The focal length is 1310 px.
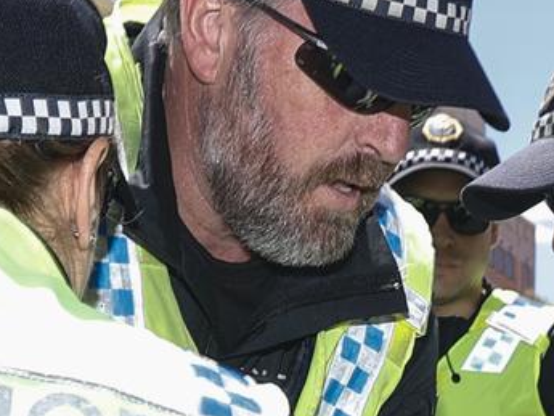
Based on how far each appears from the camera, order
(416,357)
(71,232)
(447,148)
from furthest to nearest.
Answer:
(447,148), (416,357), (71,232)

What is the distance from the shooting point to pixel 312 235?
7.55ft

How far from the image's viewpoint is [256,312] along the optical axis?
240cm

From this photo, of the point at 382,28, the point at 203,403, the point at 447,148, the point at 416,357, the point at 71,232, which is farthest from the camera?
the point at 447,148

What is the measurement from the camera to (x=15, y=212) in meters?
1.43

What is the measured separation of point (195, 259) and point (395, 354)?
1.37ft

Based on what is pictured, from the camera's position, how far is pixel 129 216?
2331mm

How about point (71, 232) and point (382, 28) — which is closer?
point (71, 232)

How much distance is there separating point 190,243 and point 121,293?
0.20m

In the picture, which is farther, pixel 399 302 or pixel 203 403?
pixel 399 302

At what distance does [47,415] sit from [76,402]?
0.10 ft

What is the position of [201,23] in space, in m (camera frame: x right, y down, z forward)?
(-0.14, -0.33, 2.36)

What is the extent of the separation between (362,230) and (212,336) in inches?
14.0

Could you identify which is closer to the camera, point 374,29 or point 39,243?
point 39,243

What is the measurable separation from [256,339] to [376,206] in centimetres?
42

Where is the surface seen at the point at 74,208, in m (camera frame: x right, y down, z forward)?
(-0.24, 0.00, 1.51)

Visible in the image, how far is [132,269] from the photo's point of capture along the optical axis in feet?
7.60

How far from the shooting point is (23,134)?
1428 mm

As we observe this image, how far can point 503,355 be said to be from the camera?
4.13m

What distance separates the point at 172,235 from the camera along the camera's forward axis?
2379 mm

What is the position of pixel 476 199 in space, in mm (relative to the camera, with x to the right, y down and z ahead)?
(431, -18, 2856)

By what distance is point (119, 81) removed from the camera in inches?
93.1

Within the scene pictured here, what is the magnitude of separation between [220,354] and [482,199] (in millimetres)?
773
